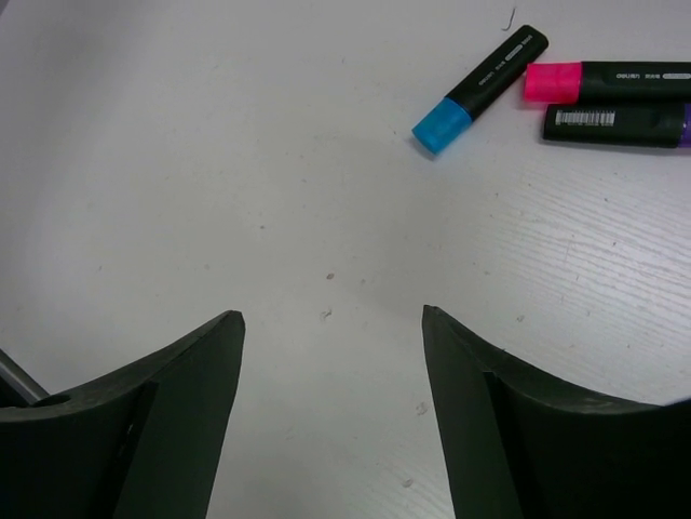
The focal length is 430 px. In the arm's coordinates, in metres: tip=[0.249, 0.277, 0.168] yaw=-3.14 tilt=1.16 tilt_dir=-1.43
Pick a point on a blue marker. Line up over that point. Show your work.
Blue marker: pixel (488, 81)
Going straight down, the gripper lands at: (408, 345)
Gap right in the image ~ 0.066 m
Gap up in the image ~ 0.168 m
Image right, in the arm's axes = (cos(yaw), sin(yaw)) = (cos(-3.14), sin(-3.14)) = (-1.000, -0.002)
Image up, in the arm's axes = (-sin(yaw), cos(yaw)) = (0.002, -1.000)
Move = gap right * image right + gap up * image up = 0.066 * (-1.000, -0.002) + 0.168 * (0.002, -1.000) = (-0.066, -0.168) m
Goal = tip + move = (0.249, 0.277) + (-0.066, -0.168) = (0.183, 0.109) m
Length of the move = sqrt((-0.066)**2 + (-0.168)**2) = 0.180 m
Lined up before moving (within 0.02 m)? 0.180 >= 0.02, so no
